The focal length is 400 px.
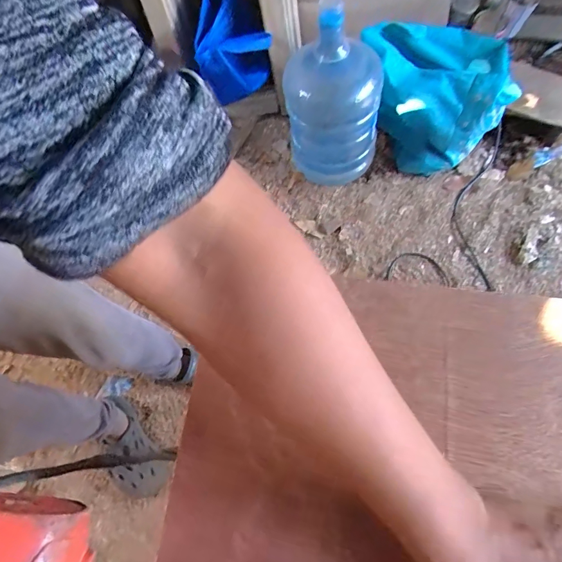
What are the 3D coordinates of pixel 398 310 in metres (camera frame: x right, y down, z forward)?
(0.097, 0.024, 0.331)

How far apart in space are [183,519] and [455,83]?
115.6 centimetres

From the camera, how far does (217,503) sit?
0.294m

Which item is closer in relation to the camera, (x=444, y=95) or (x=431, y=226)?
(x=444, y=95)

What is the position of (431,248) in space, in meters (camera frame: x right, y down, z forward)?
(0.451, -0.097, 1.198)

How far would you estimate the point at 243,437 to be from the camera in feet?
1.013

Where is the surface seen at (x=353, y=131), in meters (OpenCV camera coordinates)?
(0.193, -0.395, 1.055)

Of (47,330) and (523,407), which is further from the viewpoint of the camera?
(47,330)

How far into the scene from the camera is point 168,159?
14.1 cm

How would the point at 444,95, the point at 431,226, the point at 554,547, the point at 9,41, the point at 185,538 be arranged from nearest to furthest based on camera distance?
the point at 9,41 → the point at 554,547 → the point at 185,538 → the point at 444,95 → the point at 431,226

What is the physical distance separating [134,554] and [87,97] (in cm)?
110.9

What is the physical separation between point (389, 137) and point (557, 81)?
550mm

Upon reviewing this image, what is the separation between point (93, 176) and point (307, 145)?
113.6 centimetres

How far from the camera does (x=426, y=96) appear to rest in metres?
1.105

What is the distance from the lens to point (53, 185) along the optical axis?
0.129 metres

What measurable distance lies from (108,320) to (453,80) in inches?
40.26

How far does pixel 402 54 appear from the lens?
3.729ft

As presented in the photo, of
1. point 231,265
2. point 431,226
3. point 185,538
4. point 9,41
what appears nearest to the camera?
point 9,41

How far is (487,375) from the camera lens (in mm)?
311

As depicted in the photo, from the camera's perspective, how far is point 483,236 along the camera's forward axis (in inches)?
45.76

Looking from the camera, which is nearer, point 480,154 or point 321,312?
point 321,312

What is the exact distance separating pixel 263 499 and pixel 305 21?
1.570m

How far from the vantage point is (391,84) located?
45.39 inches
